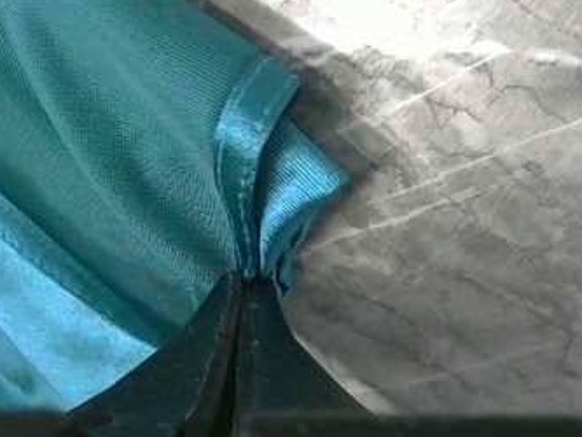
In three-dimensional space, how far apart are point x=313, y=170 and point x=565, y=182?
Answer: About 42 millimetres.
I need the actual distance from point x=465, y=401 to point x=572, y=166, not the on-screen one.
Answer: About 55 millimetres.
Check whether the distance from the camera to point x=464, y=156 is below 60 millimetres.
Answer: No.
Of point x=572, y=166 and point x=465, y=401, which one is farther from the camera?
Answer: Point x=465, y=401.
Which is the far one, point x=280, y=402 or point x=565, y=182?
Answer: Point x=565, y=182.
Looking at this photo, what's the depth of point x=200, y=235?
Answer: About 143 millimetres.
